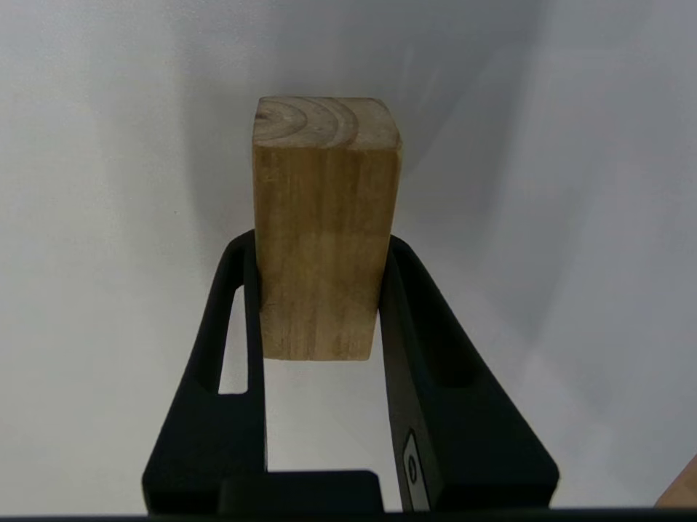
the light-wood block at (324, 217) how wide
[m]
0.028 meters

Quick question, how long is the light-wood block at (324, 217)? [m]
0.063 meters

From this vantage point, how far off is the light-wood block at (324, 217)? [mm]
95 millimeters

